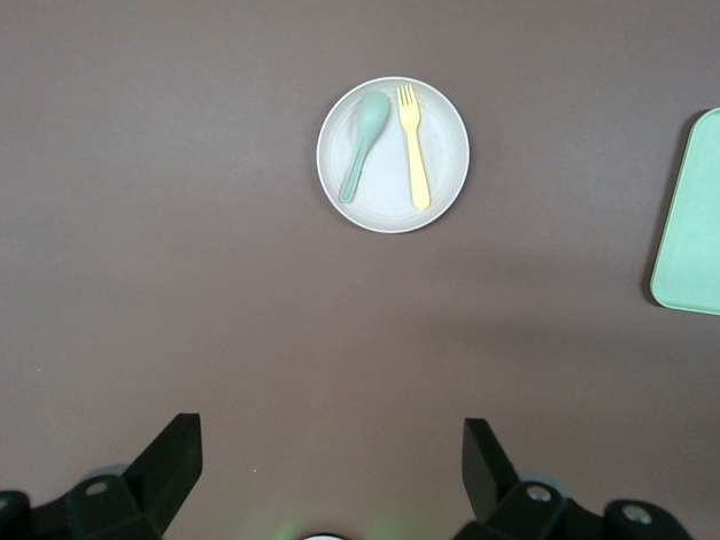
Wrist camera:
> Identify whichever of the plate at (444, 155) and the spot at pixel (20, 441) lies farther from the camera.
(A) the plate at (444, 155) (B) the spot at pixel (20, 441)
B
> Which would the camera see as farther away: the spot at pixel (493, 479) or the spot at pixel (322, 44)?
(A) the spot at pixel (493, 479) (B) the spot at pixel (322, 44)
B
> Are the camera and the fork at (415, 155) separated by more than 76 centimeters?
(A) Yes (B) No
B
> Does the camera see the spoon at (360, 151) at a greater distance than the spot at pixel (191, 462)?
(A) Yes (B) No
A
